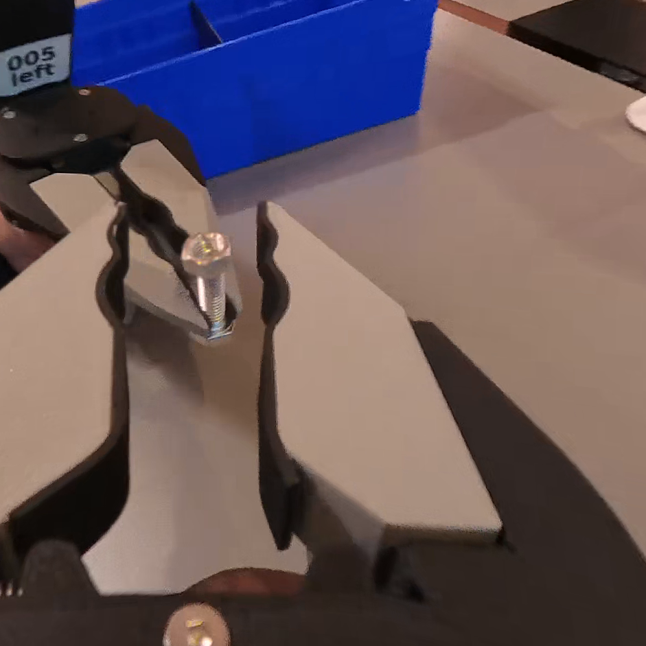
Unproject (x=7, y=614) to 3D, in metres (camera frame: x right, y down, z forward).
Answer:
(-0.030, 0.027, 0.049)

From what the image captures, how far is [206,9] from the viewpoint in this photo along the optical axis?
491mm

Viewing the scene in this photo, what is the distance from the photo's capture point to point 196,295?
0.200 m

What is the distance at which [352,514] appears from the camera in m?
0.070

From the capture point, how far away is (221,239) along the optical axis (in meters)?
0.182

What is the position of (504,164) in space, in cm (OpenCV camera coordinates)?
(11.1, -10.9, 39.0)

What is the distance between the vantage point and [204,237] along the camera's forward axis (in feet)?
0.598

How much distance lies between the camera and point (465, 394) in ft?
0.291

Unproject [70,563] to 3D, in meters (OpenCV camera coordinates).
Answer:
(-0.027, 0.025, 0.057)

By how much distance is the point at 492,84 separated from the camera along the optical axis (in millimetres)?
462

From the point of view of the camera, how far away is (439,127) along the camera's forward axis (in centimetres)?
43.0

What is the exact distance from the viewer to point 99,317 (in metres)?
0.088
